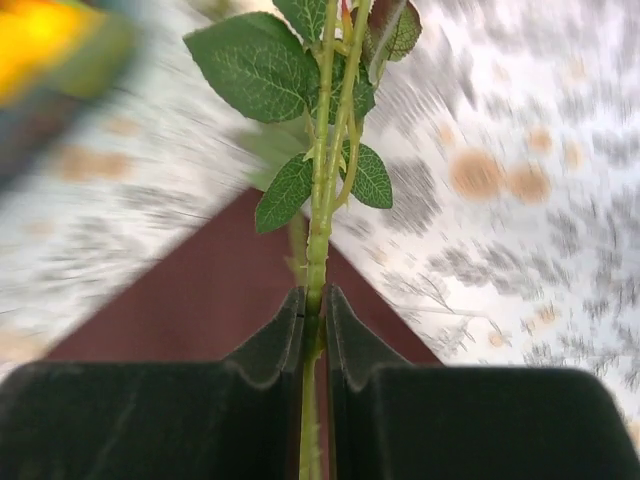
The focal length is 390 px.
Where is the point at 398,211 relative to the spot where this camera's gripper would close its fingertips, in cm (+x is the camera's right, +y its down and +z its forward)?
(6.5, -4.6, 17.2)

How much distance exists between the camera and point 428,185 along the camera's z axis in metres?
0.32

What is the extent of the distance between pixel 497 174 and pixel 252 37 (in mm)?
261

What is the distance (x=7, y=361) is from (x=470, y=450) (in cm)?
43.2

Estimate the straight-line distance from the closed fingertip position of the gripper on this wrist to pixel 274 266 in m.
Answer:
0.18

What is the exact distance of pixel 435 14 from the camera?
349 millimetres

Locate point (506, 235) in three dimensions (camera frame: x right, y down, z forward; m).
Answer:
(0.146, -0.007, 0.307)

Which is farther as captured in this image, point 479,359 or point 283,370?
point 479,359

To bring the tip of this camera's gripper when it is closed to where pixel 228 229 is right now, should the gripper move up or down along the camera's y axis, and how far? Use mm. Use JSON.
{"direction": "up", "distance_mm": 32}

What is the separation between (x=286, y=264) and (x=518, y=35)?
280 mm

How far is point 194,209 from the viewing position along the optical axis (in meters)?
0.34

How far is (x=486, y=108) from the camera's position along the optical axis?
1.073ft

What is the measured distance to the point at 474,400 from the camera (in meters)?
0.03

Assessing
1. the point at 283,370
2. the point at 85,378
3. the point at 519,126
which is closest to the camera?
the point at 85,378

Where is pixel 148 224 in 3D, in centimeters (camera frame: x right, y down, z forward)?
(-15.3, -1.8, 34.7)

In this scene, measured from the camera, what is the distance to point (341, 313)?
0.369ft

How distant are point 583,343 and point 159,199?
362mm

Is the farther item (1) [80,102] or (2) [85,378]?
(1) [80,102]

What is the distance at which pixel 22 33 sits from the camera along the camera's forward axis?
1.007 feet

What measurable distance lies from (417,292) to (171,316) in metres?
0.20

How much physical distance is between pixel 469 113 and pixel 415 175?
71 mm

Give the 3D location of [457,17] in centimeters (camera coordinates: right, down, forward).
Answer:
(12.2, -20.2, 34.6)

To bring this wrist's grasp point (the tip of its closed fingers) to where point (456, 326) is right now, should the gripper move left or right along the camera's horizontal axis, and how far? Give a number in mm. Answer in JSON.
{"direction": "right", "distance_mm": 105}

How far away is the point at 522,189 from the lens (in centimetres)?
31.2

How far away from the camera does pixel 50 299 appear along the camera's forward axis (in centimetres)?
34.6

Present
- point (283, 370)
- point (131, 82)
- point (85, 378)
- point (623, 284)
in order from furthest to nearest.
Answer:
1. point (131, 82)
2. point (623, 284)
3. point (283, 370)
4. point (85, 378)

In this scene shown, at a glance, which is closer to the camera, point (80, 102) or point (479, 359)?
point (479, 359)
